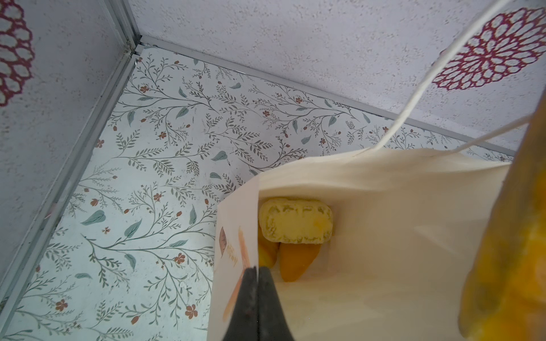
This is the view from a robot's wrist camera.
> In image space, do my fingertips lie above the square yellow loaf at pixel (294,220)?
no
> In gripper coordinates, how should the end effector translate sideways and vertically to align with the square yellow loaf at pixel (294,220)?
4.6 cm right, 6.3 cm down
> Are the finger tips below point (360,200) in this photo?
yes
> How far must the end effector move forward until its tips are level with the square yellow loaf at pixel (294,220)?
approximately 11.3 cm
